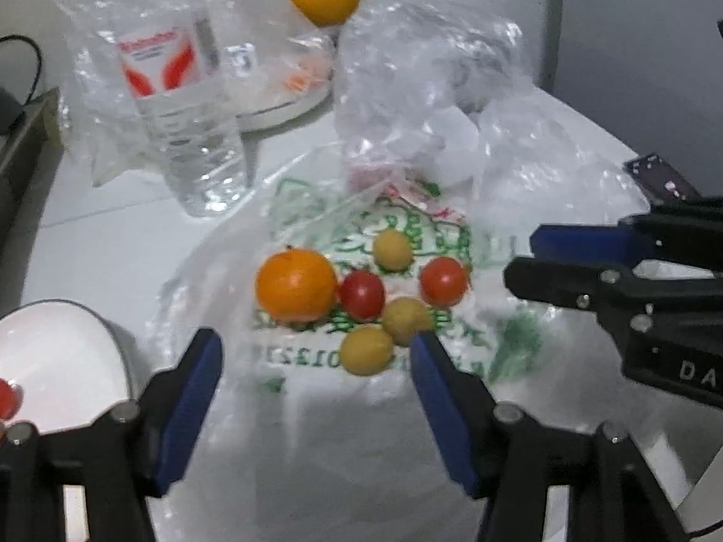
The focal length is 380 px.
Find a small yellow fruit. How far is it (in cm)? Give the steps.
Position in the image: (365, 350)
Edges: (340, 351), (393, 351)
Span in the image = 393 - 340 = 53 px
True span ~ 2.6 cm
Distance = focal length * true span / span in the image = 380 * 2.6 / 53 = 18.6 cm
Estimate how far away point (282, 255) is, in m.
0.201
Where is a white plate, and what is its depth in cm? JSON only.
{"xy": [52, 350], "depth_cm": 20.5}
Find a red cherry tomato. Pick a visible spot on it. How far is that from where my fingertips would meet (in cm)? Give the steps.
Where the fingertips would meet: pixel (311, 341), depth ~ 13.1 cm
Red cherry tomato: pixel (362, 290), depth ~ 20.2 cm
Forward = object depth - fingertip depth = 20.2 - 13.1 = 7.1 cm
Right of the fingertips ~ 2.7 cm
Down from the fingertips ~ -0.9 cm
Distance = sqrt(forward**2 + right**2 + down**2) = sqrt(7.1**2 + 2.7**2 + (-0.9)**2) = 7.6 cm
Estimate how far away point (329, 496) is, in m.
0.145
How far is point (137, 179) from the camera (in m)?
0.361
